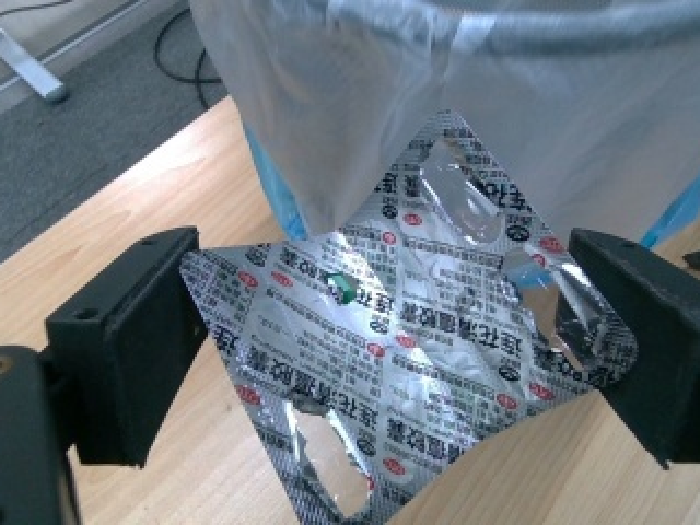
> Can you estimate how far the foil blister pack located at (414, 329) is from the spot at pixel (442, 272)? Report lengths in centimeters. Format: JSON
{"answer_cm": 1.2}
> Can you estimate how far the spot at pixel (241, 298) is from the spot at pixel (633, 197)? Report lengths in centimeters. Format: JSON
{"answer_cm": 18.0}
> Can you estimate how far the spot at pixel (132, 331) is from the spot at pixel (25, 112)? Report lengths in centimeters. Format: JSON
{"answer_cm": 164.7}
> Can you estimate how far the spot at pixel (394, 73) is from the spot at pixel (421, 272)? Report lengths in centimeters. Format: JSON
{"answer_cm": 6.6}
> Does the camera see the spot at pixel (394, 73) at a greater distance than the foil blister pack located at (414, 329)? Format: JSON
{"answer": true}
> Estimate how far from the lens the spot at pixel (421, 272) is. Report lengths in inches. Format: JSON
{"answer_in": 3.6}
